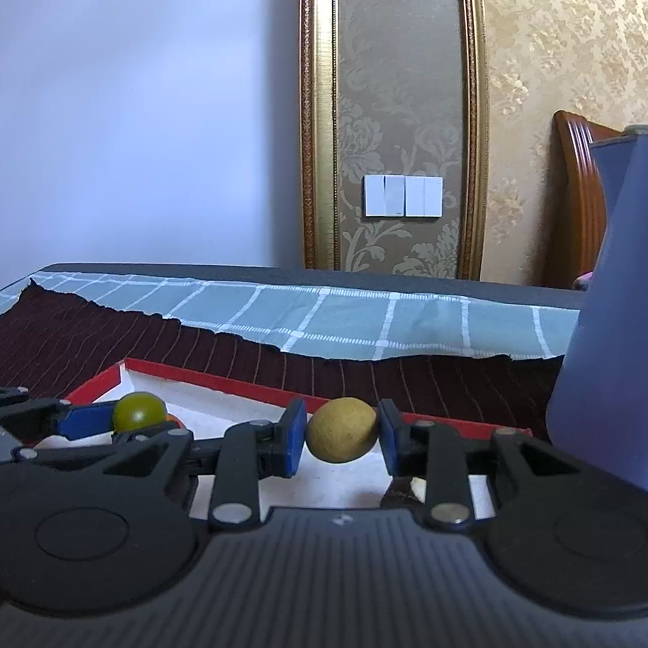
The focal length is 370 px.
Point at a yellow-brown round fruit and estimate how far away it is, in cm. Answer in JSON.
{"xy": [341, 432], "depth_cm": 12.4}
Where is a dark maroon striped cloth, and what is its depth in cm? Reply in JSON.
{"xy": [53, 340], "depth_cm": 36.3}
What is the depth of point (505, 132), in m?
0.76
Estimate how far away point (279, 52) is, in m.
0.68
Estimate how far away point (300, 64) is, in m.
0.62
